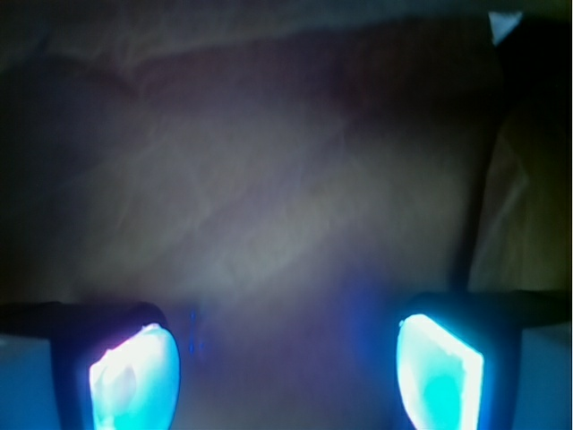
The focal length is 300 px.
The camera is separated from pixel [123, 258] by 7 centimetres.
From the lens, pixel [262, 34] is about 7 centimetres away.
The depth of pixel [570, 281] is 7 centimetres.
